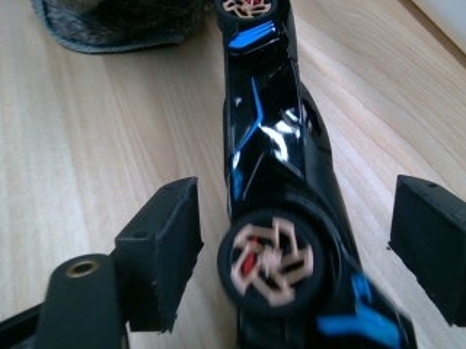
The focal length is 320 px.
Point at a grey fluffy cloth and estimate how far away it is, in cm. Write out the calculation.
Pixel: (93, 25)
Edges: (45, 26), (195, 26)
Size in pixels = 195 - 45 = 150 px
Actual size: about 8.9 cm
Distance = focal length * actual size / size in pixels = 320 * 8.9 / 150 = 19.0 cm
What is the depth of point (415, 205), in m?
0.09
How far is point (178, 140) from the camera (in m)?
0.16
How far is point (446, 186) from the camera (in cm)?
15.6
